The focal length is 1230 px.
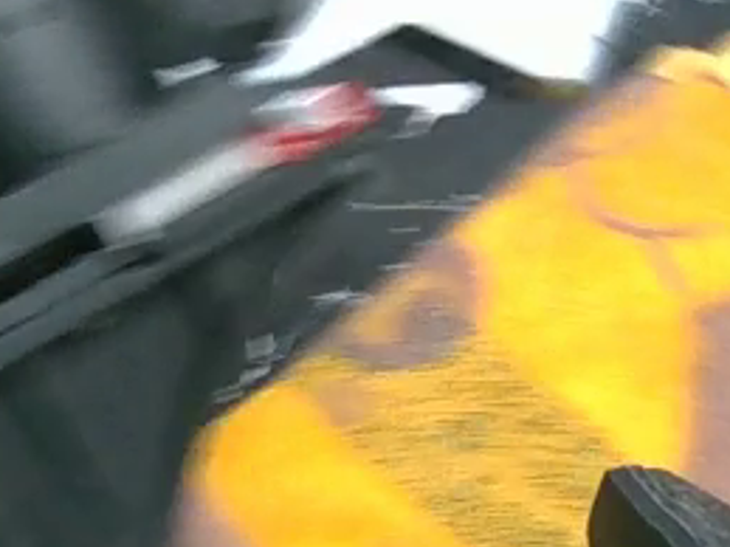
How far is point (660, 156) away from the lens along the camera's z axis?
323 mm

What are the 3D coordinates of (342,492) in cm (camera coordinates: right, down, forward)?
(-0.5, 4.9, 27.3)

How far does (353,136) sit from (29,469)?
90mm

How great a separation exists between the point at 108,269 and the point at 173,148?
0.083ft

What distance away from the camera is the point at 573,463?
0.924ft

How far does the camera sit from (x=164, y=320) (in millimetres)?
236

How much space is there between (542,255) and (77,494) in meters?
0.13

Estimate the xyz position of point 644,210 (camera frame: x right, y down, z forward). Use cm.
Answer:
(7.0, -1.6, 31.6)

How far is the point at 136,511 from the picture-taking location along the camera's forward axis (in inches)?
9.54

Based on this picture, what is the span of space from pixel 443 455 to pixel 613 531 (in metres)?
0.14

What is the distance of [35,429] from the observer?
0.23 m

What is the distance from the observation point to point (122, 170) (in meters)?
0.21

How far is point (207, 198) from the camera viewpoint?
0.22 meters

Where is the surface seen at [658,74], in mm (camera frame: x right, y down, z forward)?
(78, -53, 336)

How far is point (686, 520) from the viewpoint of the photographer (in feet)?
0.40

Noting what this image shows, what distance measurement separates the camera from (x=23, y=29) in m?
0.21
